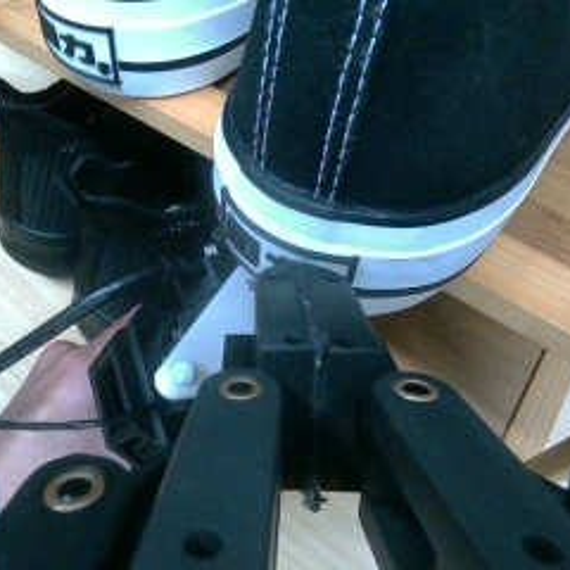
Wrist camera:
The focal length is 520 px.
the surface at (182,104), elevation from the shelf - 0.000 m
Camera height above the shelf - 0.110 m
